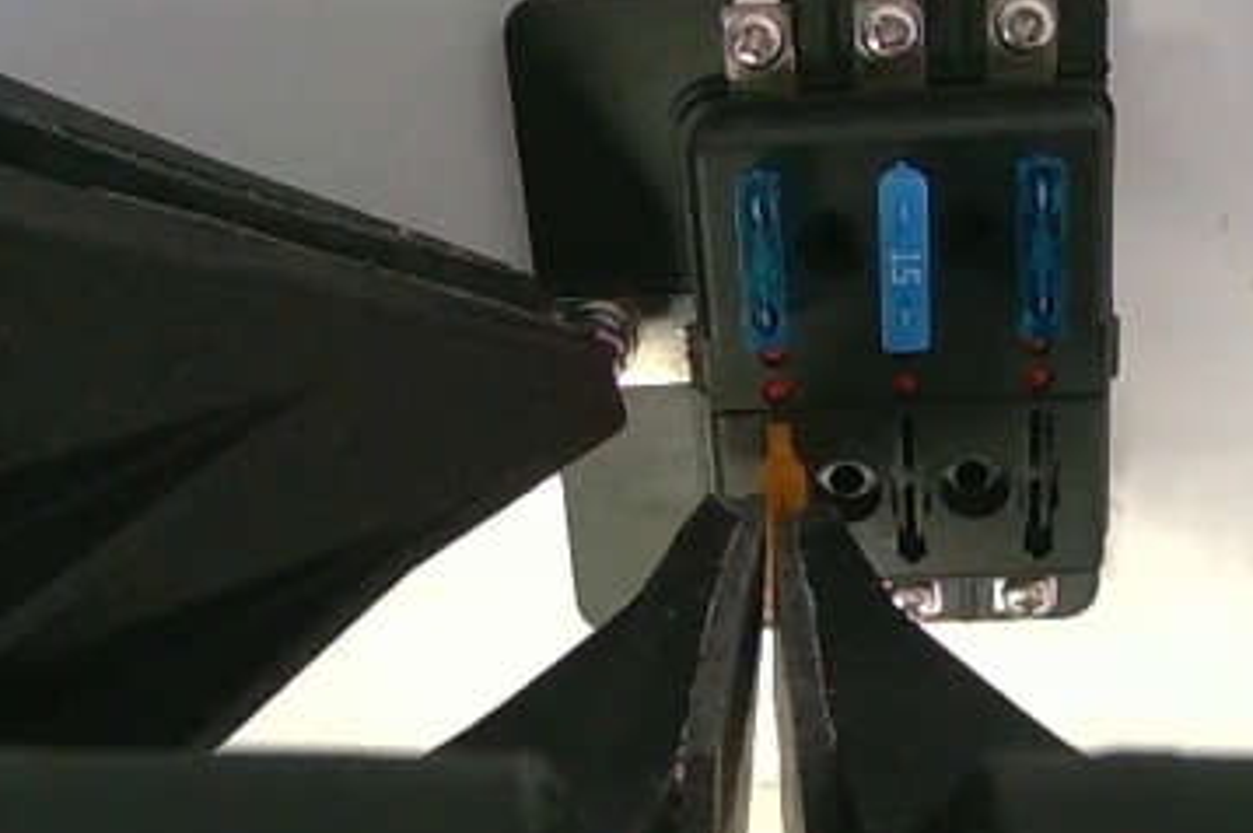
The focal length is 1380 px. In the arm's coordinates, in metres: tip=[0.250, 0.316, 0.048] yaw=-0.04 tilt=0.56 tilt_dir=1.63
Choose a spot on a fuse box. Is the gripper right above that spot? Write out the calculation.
Fuse box: pixel (883, 302)
Where the gripper would land: (766, 407)
Error right in the image ≈ 0.015 m
Error up in the image ≈ 0.021 m
Image right, in the arm's axes = (cos(yaw), sin(yaw)) = (cos(-0.04), sin(-0.04)) = (0.999, -0.040)
Image up, in the arm's axes = (-sin(yaw), cos(yaw)) = (0.040, 0.999)
Move = error right · image right + error up · image up = 0.015 · (0.999, -0.040) + 0.021 · (0.040, 0.999) = (0.016, 0.020) m
Goal = tip + move = (0.250, 0.316) + (0.016, 0.020) = (0.266, 0.336) m
Length of the move = √(0.016² + 0.020²) = 0.026 m
Lined up (within 0.02 m)? 0.026 ≥ 0.02, so no
